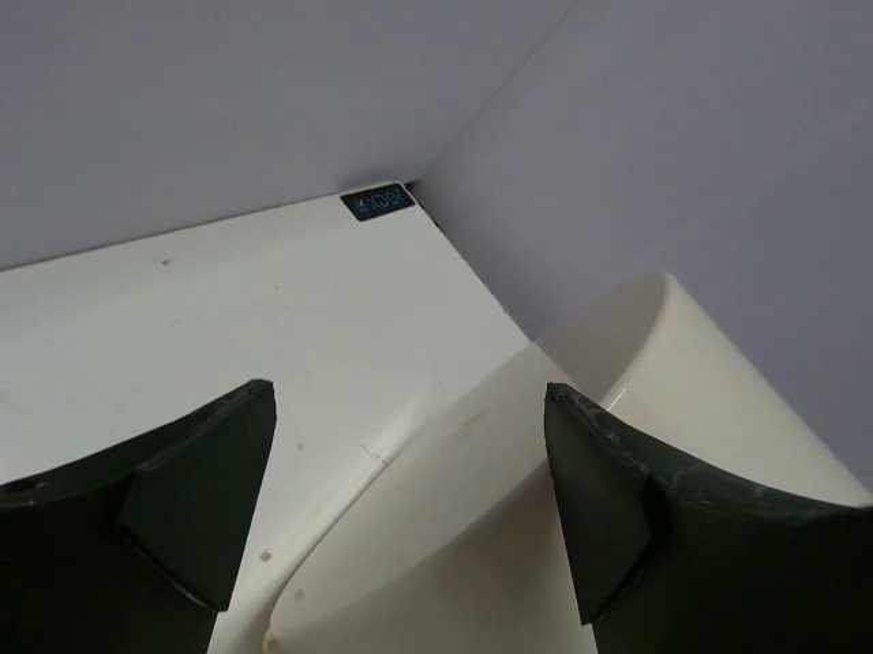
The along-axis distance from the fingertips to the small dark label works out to 0.375 meters.
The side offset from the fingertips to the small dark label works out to 0.054 meters left.
